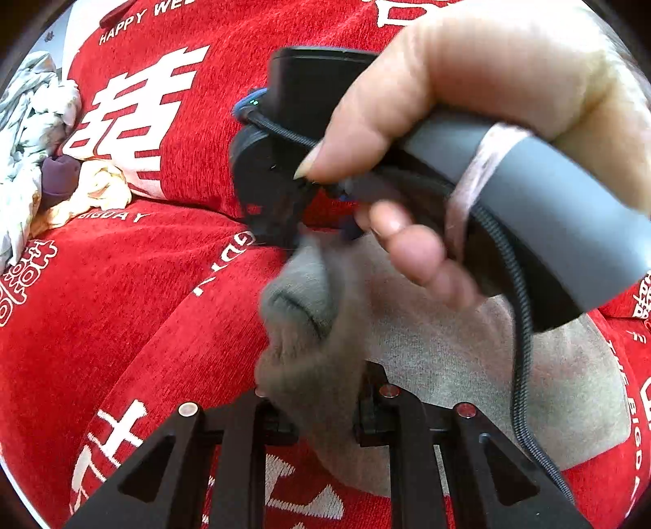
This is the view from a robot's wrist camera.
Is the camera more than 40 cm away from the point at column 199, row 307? No
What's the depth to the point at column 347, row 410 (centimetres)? Approx. 7.9 cm
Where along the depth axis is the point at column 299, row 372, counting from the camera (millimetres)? Approx. 80 mm
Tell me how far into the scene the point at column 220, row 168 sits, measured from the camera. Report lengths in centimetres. Approx. 28.3 cm
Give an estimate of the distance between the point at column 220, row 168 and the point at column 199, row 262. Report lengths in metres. Approx. 0.125 m
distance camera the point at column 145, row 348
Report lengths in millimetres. Approx. 176 mm
